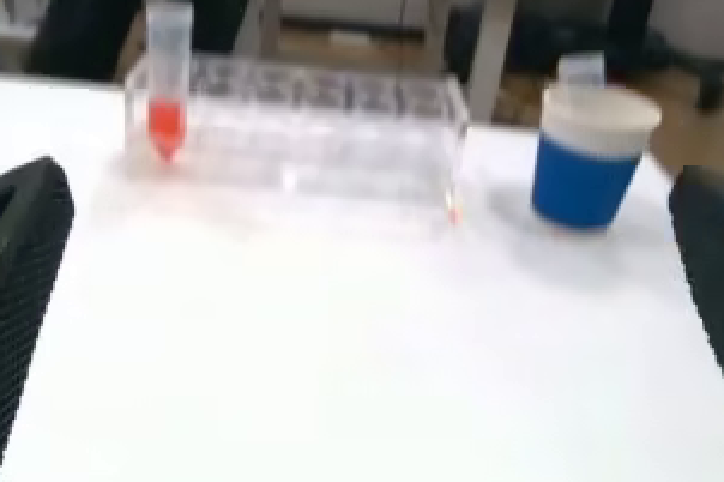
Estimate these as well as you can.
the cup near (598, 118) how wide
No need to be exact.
about 7 cm
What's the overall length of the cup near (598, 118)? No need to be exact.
about 10 cm
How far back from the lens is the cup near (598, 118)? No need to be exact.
about 55 cm
